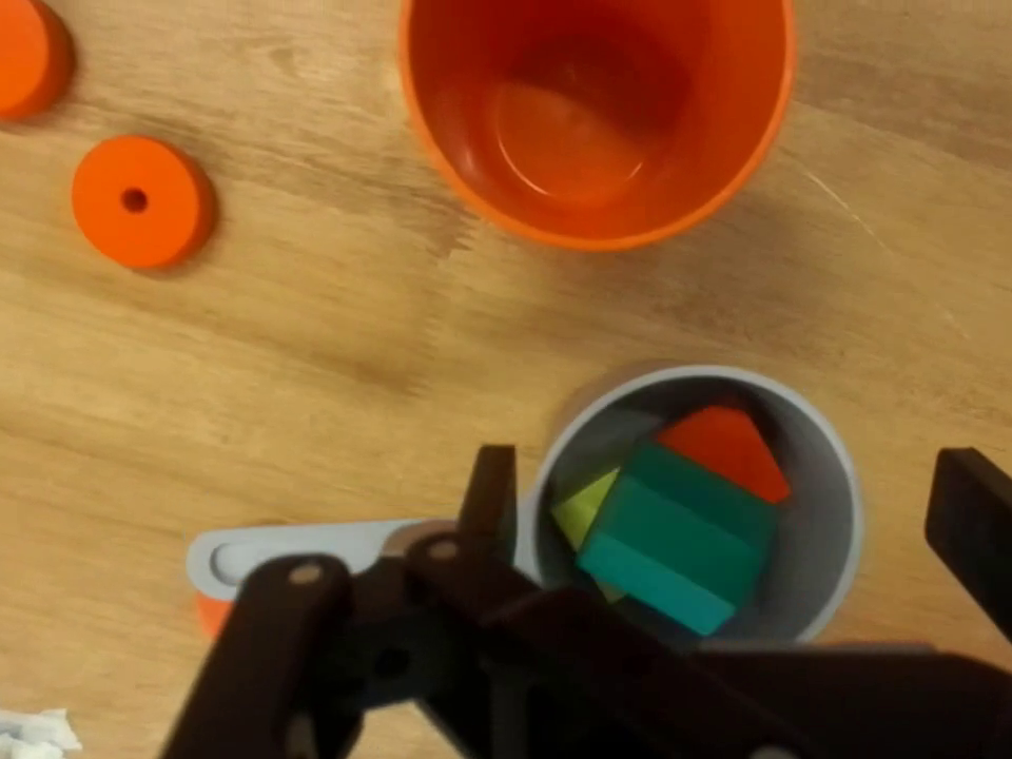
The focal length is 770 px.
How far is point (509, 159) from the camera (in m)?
0.231
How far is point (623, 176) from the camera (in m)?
0.233
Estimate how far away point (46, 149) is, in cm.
22.4
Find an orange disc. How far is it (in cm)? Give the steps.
Pixel: (144, 207)
Edge pixels: (114, 259), (170, 146)
Apparent span = √((170 - 114)² + (259 - 146)²) = 126 px
Actual span ≈ 3.6 cm
Distance from the camera = focal length · actual span / apparent span = 770 · 3.6 / 126 = 22.0 cm
